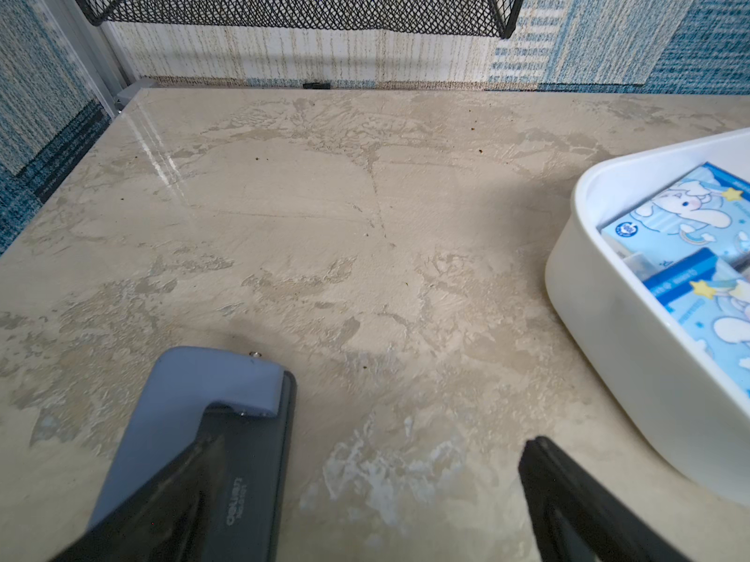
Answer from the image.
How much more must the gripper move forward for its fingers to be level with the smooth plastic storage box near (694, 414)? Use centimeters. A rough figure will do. About 2 cm along the axis.
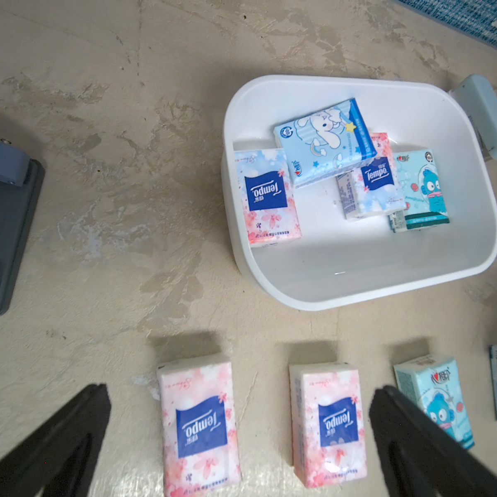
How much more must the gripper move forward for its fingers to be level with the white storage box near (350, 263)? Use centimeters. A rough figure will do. About 17 cm along the axis.
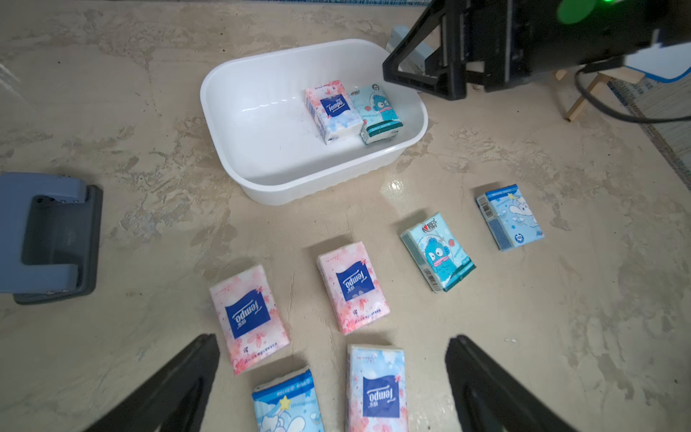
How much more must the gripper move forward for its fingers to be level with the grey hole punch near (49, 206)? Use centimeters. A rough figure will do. About 15 cm along the axis.
